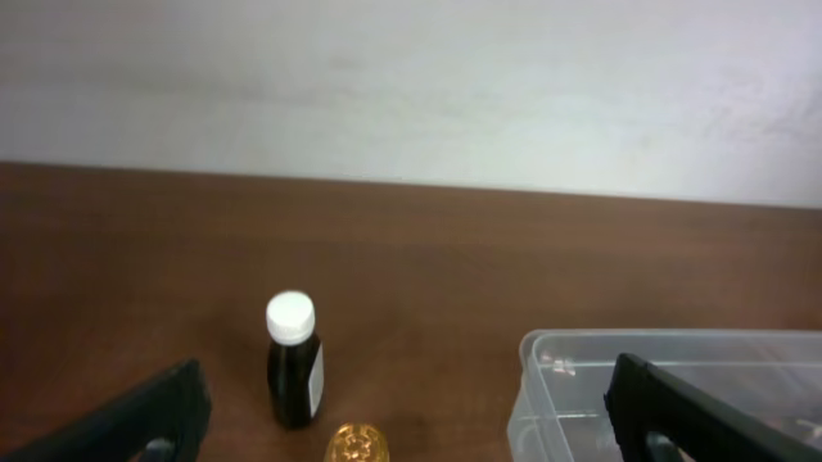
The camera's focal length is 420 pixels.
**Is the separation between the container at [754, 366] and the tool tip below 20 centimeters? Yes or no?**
no

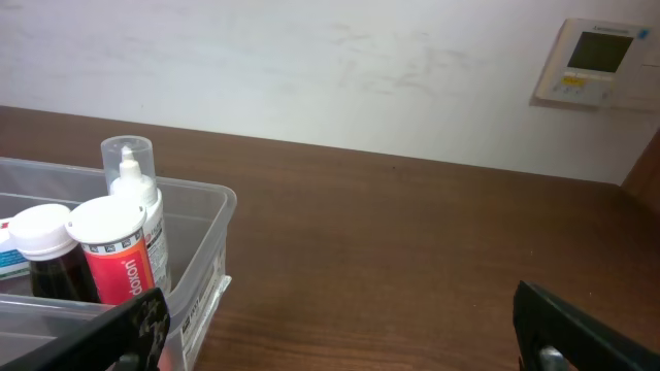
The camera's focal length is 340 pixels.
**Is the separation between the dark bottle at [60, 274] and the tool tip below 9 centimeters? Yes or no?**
no

